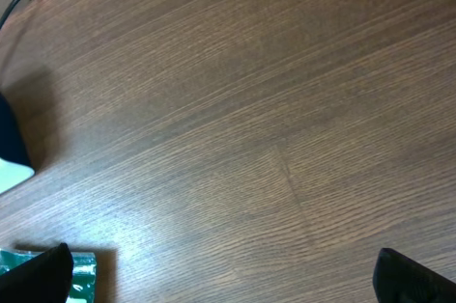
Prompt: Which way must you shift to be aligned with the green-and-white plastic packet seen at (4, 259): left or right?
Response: Left.

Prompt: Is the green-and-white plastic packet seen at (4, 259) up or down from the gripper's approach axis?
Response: Down.

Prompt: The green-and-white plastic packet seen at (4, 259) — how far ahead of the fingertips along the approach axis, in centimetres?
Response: Roughly 17.6 centimetres.

